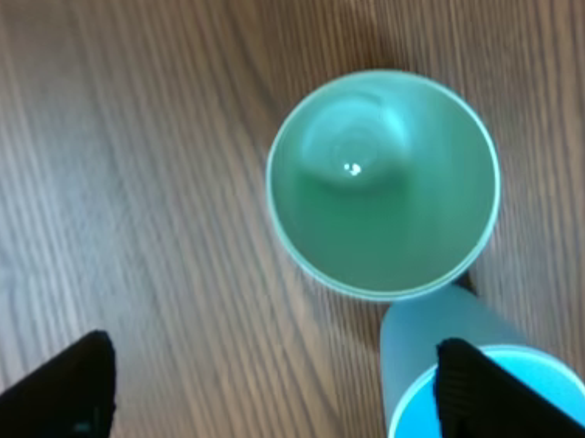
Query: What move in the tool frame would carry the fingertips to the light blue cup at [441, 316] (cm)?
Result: It's 7.1 centimeters to the right, 7.8 centimeters down and 10.0 centimeters forward.
